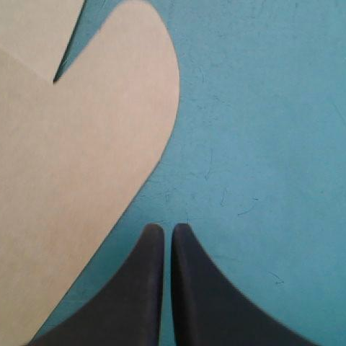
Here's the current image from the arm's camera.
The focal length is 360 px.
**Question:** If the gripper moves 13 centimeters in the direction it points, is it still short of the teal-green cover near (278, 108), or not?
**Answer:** Yes

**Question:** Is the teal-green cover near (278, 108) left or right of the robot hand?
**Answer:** right

